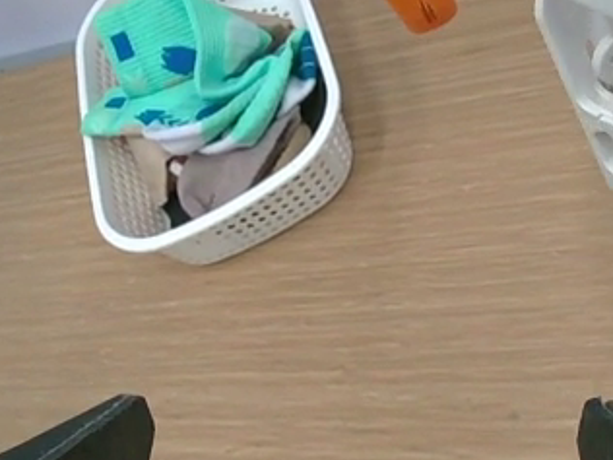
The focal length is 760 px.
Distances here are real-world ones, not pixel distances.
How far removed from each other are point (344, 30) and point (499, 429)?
0.434m

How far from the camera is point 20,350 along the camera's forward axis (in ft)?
2.533

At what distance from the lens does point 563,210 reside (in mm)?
566

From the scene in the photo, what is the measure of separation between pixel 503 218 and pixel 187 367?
0.297 metres

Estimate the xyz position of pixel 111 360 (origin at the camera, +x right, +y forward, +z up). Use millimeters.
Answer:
(-178, 708, -121)

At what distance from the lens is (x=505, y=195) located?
0.597 m

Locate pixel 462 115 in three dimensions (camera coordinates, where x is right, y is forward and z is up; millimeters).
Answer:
(134, 654, 97)

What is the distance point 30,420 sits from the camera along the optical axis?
721 mm

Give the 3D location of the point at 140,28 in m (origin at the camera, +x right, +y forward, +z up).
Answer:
(-0.148, 0.729, 0.180)

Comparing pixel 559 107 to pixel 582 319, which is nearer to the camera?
pixel 582 319

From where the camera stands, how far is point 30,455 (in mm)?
107

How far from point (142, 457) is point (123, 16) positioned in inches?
25.32

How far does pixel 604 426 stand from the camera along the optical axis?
13.1 centimetres

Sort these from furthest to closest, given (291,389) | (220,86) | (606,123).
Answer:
(220,86)
(291,389)
(606,123)

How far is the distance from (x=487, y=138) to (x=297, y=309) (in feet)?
0.695

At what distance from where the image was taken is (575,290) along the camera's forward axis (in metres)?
0.531

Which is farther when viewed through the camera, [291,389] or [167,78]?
[167,78]

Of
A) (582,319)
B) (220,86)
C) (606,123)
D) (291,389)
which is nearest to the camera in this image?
(606,123)

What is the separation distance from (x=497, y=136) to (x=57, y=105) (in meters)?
0.550

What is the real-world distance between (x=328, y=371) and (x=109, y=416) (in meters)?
0.476

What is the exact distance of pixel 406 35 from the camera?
729 mm

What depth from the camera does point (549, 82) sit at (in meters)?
0.628

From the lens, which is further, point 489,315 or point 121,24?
point 121,24
